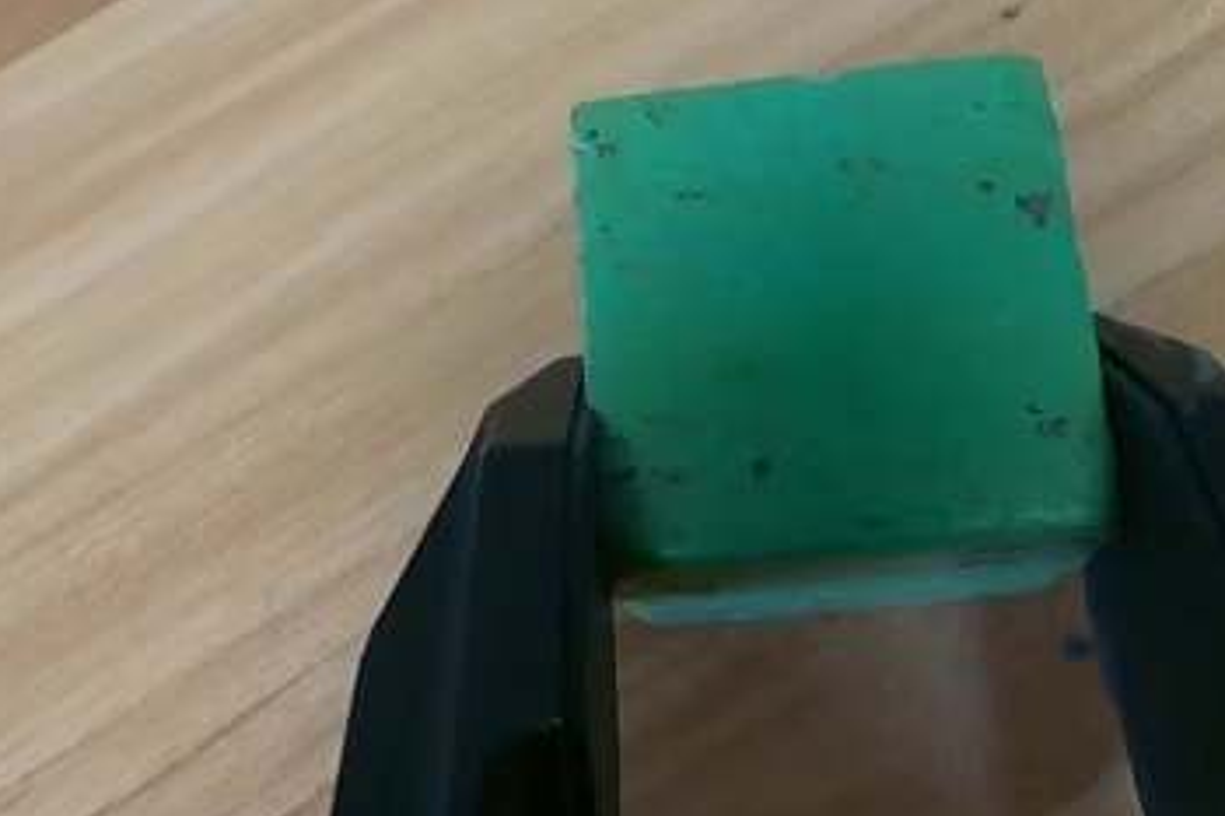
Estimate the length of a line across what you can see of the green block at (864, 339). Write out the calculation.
Physical size ≈ 3.9 cm
Edge pixels: (586, 372), (1091, 313)
Size in the image = √((1091 − 586)² + (372 − 313)²) = 508 px
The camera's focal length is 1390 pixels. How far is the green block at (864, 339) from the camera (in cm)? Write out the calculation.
Distance = focal length × physical size / size in the image = 1390 × 3.9 / 508 = 10.7 cm
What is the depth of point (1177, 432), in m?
0.098
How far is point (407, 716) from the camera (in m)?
0.084
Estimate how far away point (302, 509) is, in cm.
14.8
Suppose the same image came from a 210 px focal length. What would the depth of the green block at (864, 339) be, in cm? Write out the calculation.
Distance = focal length × physical size / size in the image = 210 × 3.9 / 508 = 1.6 cm
